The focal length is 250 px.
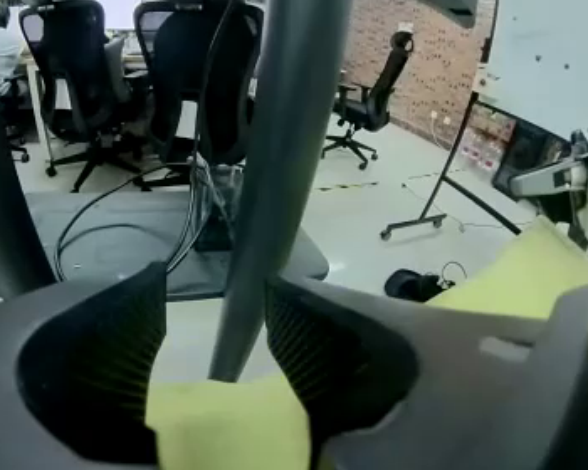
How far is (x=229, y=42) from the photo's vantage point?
0.692 m

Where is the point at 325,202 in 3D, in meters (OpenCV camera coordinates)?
(0.203, -0.206, 1.703)

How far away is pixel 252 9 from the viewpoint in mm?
627

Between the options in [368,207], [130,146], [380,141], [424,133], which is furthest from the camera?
[424,133]

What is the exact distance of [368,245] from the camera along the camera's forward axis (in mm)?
1485

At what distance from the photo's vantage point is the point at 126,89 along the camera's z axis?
0.969 meters

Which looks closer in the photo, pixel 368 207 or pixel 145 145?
pixel 145 145

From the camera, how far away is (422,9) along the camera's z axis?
9.502 ft

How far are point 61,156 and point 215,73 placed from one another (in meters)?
1.420

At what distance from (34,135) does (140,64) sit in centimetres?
129.0

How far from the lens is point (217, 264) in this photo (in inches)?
13.05

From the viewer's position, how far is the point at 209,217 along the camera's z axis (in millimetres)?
315

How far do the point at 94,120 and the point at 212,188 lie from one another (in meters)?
1.112

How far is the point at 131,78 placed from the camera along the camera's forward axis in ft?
3.144

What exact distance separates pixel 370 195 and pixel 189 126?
55.94 inches

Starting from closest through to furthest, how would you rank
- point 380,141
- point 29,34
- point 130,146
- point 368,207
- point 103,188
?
point 29,34 → point 103,188 → point 130,146 → point 368,207 → point 380,141

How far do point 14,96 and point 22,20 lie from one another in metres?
0.820

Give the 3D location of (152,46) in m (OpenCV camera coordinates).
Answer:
(-0.494, -0.695, 0.660)

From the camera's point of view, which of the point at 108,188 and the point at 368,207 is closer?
the point at 108,188

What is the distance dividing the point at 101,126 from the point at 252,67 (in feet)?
2.750

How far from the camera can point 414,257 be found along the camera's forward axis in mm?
1501

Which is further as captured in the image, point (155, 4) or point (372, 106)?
point (372, 106)

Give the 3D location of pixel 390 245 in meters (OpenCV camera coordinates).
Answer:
(0.546, 0.074, 1.534)
